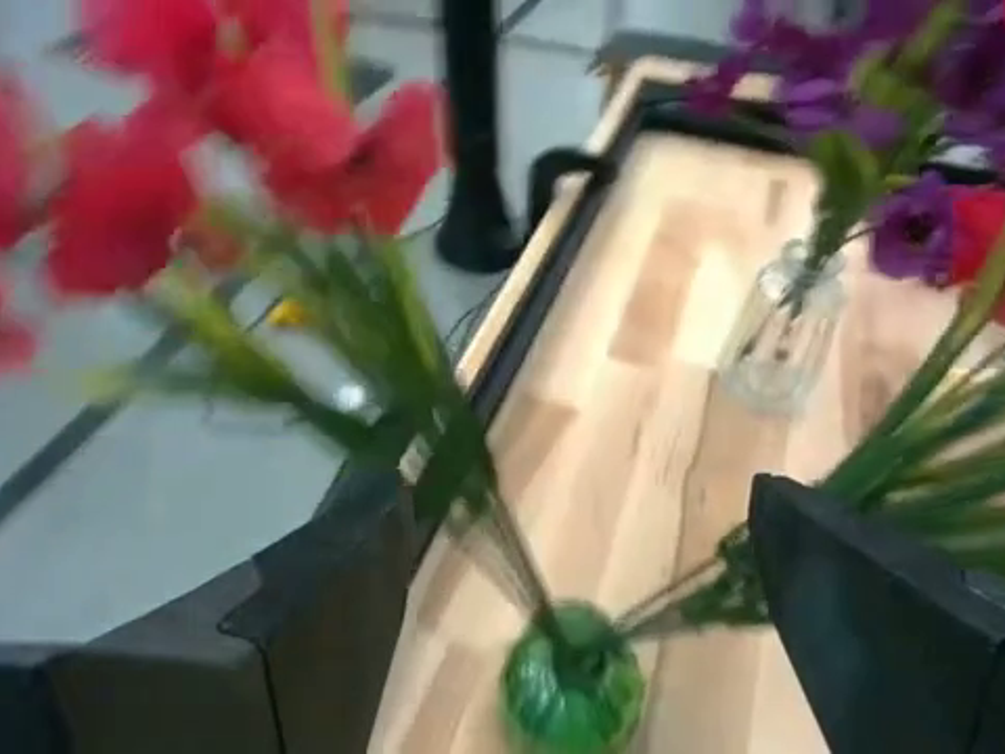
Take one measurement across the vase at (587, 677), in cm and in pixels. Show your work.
Actual size ≈ 6.4 cm
Endpoints: (503, 677), (643, 677)
Apparent size = 643 − 503 = 140 px
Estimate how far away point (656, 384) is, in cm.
46.9
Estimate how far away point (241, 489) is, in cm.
141.7
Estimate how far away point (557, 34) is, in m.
2.917
